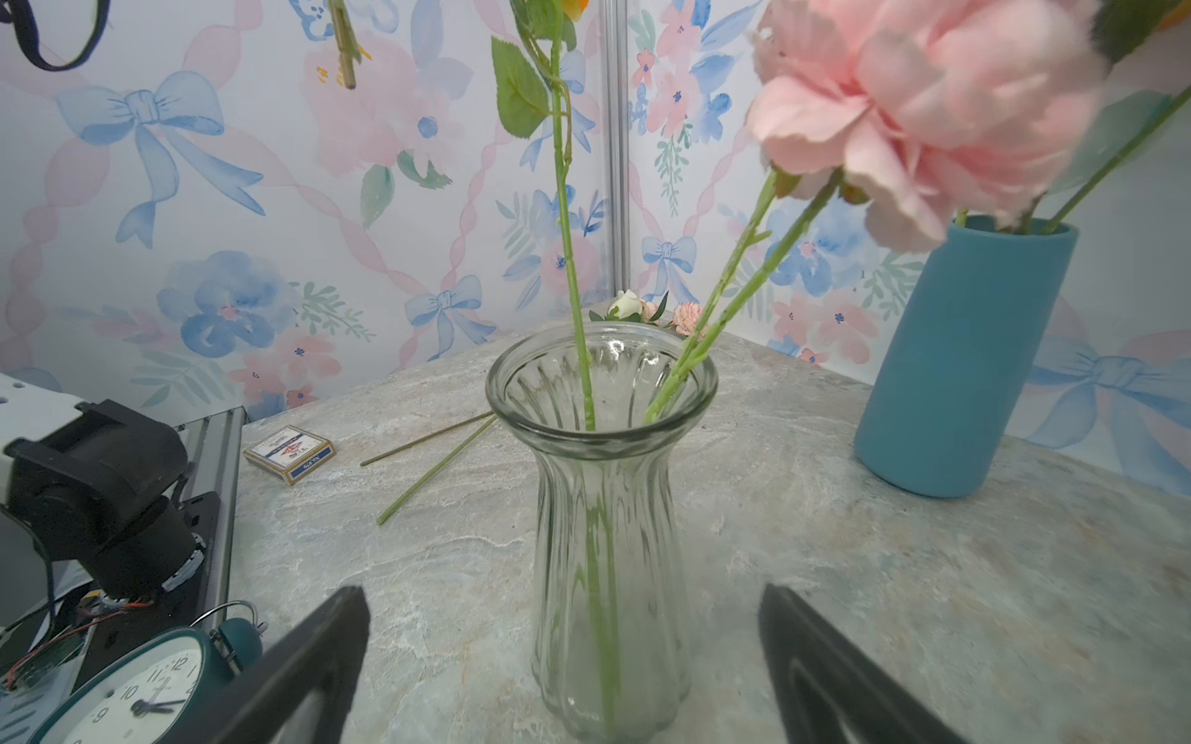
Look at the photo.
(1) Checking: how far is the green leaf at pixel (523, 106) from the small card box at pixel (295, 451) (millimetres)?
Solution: 469 millimetres
